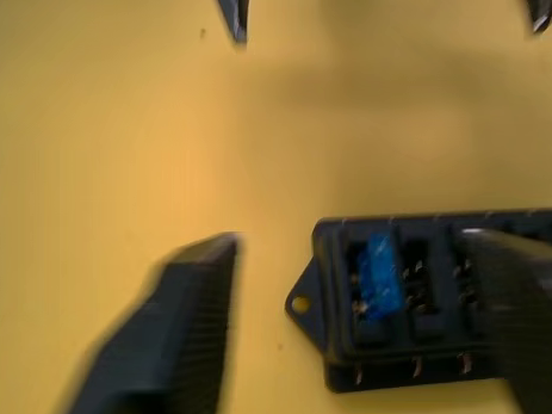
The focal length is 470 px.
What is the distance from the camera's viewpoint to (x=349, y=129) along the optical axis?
0.166 m

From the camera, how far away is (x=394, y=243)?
0.125 m

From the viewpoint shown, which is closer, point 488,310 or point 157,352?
point 157,352

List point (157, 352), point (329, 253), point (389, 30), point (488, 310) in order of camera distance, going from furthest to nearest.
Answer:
1. point (389, 30)
2. point (329, 253)
3. point (488, 310)
4. point (157, 352)

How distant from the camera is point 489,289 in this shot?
0.098 meters

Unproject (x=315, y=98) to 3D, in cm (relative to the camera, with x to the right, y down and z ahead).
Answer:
(1.4, -4.0, 17.1)

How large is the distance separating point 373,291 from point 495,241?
0.035 m

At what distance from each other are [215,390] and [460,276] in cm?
7.5

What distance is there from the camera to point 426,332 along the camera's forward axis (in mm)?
116

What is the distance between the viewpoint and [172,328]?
67 mm

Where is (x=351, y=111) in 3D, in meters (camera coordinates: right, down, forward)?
(0.027, -0.035, 0.169)

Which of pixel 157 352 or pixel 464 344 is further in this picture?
pixel 464 344

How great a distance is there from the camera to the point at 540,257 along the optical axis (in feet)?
0.253

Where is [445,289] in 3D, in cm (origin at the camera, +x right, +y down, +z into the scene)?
(4.5, 2.2, 12.1)

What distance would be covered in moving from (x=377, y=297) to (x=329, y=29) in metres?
0.115

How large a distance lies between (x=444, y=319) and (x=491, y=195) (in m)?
0.062

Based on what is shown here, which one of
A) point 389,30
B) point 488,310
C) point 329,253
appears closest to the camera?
point 488,310

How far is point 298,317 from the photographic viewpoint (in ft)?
0.447

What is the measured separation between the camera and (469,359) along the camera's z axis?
12.5 cm

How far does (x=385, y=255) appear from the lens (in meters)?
0.122

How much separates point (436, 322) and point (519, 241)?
1.26 inches

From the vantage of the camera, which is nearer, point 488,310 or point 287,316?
point 488,310

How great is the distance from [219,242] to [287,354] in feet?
0.174
